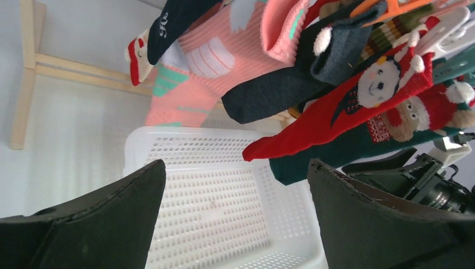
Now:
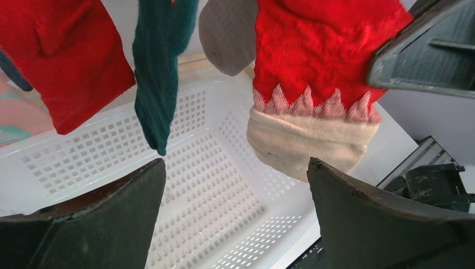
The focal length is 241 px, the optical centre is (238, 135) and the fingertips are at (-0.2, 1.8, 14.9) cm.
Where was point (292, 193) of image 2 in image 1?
[299, 239]
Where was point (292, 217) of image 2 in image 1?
[296, 257]
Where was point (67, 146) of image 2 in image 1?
[184, 140]
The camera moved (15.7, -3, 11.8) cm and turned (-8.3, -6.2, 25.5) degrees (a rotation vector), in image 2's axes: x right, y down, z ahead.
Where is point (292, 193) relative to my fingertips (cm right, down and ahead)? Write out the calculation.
In image 1: (299, 239)
Lens distortion: small
Corrected for the turn = (299, 239) rotated by (8.3, 6.2, -25.5) degrees = (356, 163)
Parallax in x = 356 - 292 = 64 px
Pixels from centre = 356 - 238 = 118 px
Depth = (focal length * move right - pixels from centre * move ahead) / parallax = (241 * 15.7 - 118 * 11.8) / 64 = (3783.7 - 1392.4) / 64 = 2391.3 / 64 = 37.4 cm
Right of the camera = (x - centre x) * depth / focal length = (292 - 238) * 37.4 / 241 = 8.4 cm
Down from the camera = (y - centre y) * depth / focal length = (193 - 135) * 37.4 / 241 = 9.0 cm
From the fingertips = (right, down, depth) - fingertips = (8.4, 9.0, 37.4) - (-0.2, 1.8, 14.9) = (8.6, 7.2, 22.5) cm
Between the fingers? no
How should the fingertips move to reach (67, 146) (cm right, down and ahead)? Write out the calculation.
In image 1: (184, 140)
Lens distortion: small
Corrected for the turn = (184, 140) rotated by (8.3, 6.2, -25.5) degrees = (210, 123)
Parallax in x = 210 - 67 = 143 px
Pixels from centre = 210 - 238 = -28 px
Depth = (focal length * move right - pixels from centre * move ahead) / parallax = (241 * 15.7 - (-28) * 11.8) / 143 = (3783.7 - (-330.4)) / 143 = 4114.1 / 143 = 28.8 cm
Right of the camera ≈ -20.7 cm
Down from the camera ≈ 1.3 cm
From the fingertips = (right, down, depth) - fingertips = (-20.7, 1.3, 28.8) - (-0.2, 1.8, 14.9) = (-20.5, -0.5, 13.9) cm
Between the fingers? no
